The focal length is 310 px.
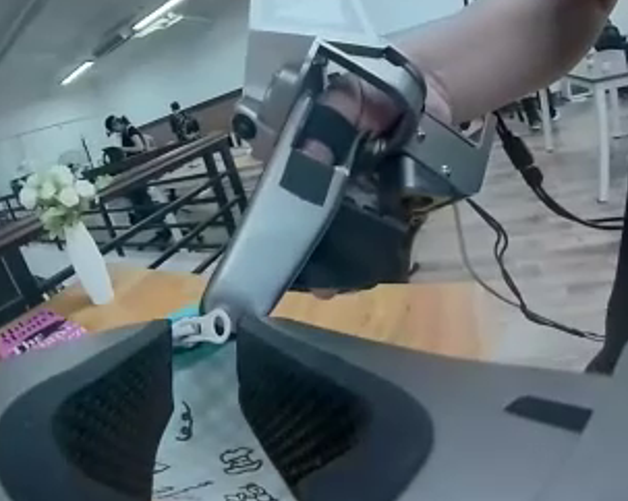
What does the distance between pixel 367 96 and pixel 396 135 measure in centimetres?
2.4

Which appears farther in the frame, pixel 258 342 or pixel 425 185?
pixel 425 185

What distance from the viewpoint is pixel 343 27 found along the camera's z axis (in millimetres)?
131

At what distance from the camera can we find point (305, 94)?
0.13 meters

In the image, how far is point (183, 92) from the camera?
174.94 inches

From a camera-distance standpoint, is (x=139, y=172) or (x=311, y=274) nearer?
(x=311, y=274)

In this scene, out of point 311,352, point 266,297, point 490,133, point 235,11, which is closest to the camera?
point 311,352

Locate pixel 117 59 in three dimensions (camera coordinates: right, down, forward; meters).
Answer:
(-3.281, -3.311, 4.015)

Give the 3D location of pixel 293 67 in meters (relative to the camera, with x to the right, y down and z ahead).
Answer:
(-0.006, -0.089, 0.140)

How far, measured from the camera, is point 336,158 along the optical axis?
0.441 ft

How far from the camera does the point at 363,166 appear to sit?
0.489ft

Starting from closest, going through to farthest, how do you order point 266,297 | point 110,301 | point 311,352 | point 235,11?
point 311,352 → point 266,297 → point 110,301 → point 235,11

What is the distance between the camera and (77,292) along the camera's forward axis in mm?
708

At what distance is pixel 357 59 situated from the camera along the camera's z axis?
0.13 metres

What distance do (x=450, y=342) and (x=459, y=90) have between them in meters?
0.35

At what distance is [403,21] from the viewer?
3.61 m

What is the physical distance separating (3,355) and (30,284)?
0.39 metres

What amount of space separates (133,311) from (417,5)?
4.62 metres

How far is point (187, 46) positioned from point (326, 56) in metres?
5.42

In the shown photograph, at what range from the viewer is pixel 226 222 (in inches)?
73.82

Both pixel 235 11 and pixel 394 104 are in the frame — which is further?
pixel 235 11

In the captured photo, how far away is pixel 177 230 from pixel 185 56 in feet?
11.84

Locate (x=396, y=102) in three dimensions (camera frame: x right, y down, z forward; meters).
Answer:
(0.040, -0.064, 0.136)
